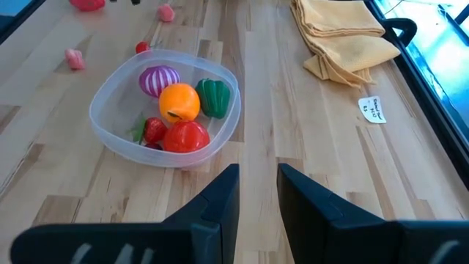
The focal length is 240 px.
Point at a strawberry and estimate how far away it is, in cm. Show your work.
Pixel: (155, 127)
Edges: (152, 143), (157, 118)
Span in pixels = sqrt((157 - 152)^2 + (143 - 118)^2) = 25 px
Actual span ≈ 3.2 cm
Distance = focal length * actual span / span in pixels = 240 * 3.2 / 25 = 30.7 cm
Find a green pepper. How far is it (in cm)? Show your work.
Pixel: (212, 90)
Edges: (208, 116), (214, 80)
Span in pixels = sqrt((214 - 208)^2 + (116 - 80)^2) = 36 px
Actual span ≈ 5.0 cm
Distance = focal length * actual span / span in pixels = 240 * 5.0 / 36 = 33.3 cm
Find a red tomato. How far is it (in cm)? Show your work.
Pixel: (186, 138)
Edges: (165, 136), (209, 136)
Span in pixels = 209 - 165 = 44 px
Actual span ≈ 5.2 cm
Distance = focal length * actual span / span in pixels = 240 * 5.2 / 44 = 28.4 cm
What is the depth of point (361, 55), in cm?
45.6
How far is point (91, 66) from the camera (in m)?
0.376
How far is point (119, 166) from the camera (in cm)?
28.8
